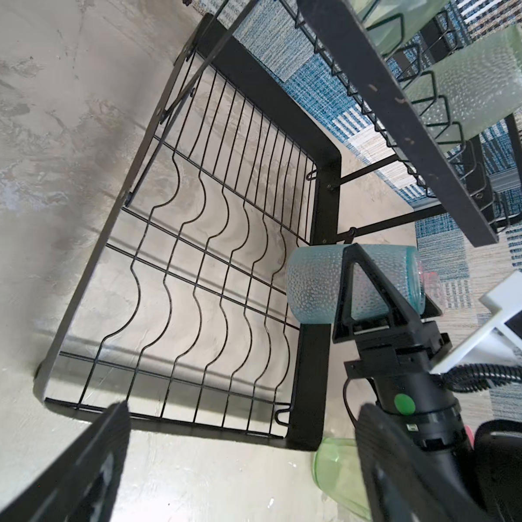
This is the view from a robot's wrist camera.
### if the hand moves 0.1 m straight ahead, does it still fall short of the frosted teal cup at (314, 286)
yes

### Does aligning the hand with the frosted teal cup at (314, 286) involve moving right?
yes

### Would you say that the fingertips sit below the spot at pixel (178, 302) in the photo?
yes

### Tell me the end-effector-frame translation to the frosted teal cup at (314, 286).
right: 0.074 m, down: 0.070 m, forward: 0.183 m

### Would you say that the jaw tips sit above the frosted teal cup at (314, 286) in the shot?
no

